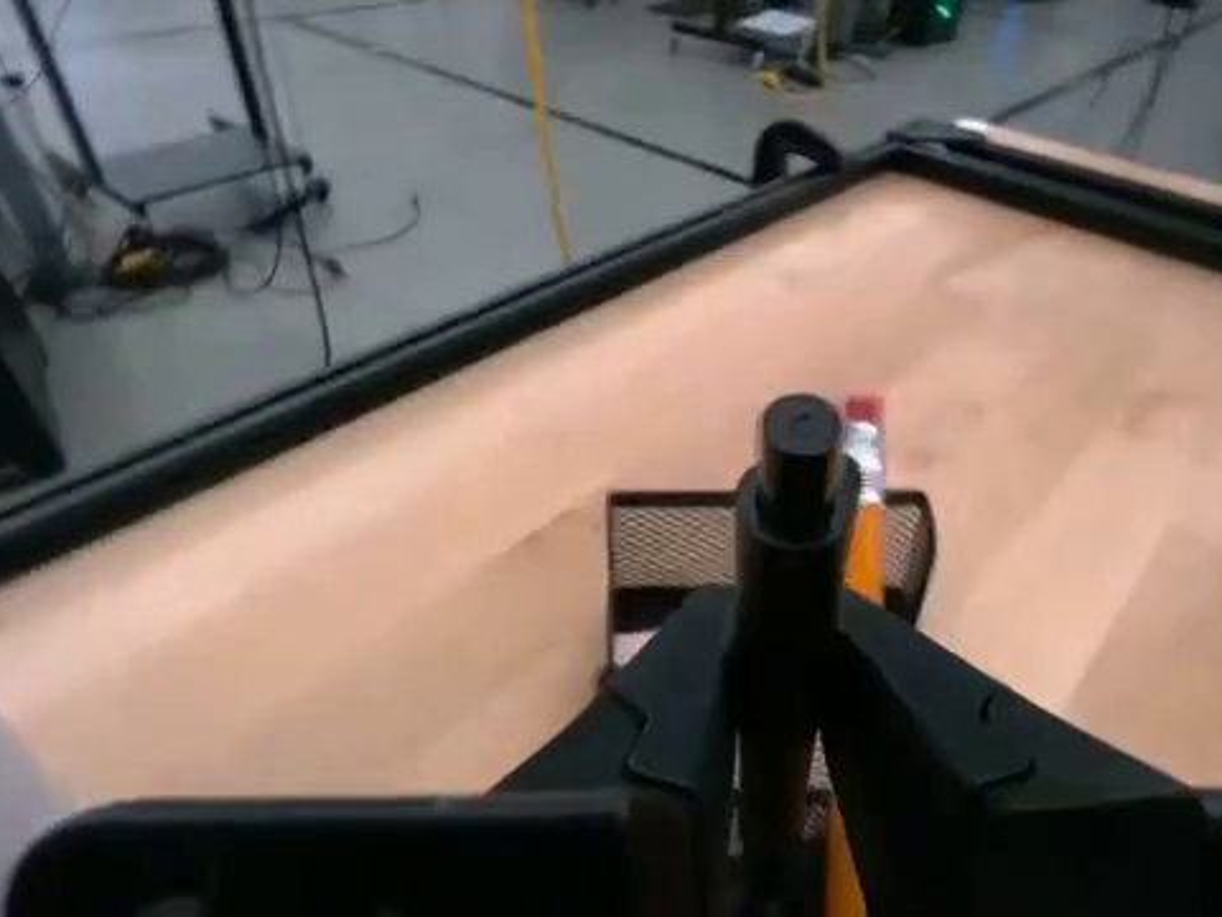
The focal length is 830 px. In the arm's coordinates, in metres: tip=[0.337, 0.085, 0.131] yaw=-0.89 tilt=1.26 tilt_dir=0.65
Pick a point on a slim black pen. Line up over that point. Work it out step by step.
Slim black pen: at (795, 510)
Spot straight below the gripper: below the picture
Gap right in the picture ≈ -0.003 m
Gap up in the picture ≈ -0.018 m, ignoring height (the point only appears above the landing spot because of the viewpoint)
Picture right, in the arm's axes = (cos(yaw), sin(yaw)) = (cos(-0.89), sin(-0.89)) = (0.629, -0.777)
Picture up, in the arm's axes = (-sin(yaw), cos(yaw)) = (0.777, 0.629)
Move = gap right × picture right + gap up × picture up = -0.003 × (0.629, -0.777) + (-0.018) × (0.777, 0.629) = (-0.016, -0.009) m
Target = tip + move = (0.337, 0.085) + (-0.016, -0.009) = (0.321, 0.076) m
Length of the move = √((-0.016)² + (-0.009)²) = 0.018 m
Lined up already (within 0.02 m)? 0.018 < 0.02, so yes
